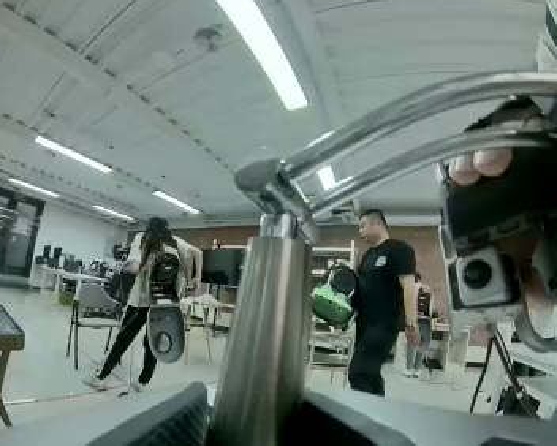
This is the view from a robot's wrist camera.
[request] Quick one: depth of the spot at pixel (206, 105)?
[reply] 253 cm.
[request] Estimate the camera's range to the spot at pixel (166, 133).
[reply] 275 cm.
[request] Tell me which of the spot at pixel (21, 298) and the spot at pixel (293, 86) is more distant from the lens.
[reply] The spot at pixel (21, 298).
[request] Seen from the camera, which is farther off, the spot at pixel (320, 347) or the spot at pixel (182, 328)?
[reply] The spot at pixel (320, 347).
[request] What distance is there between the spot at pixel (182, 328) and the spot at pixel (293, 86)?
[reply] 202 cm.
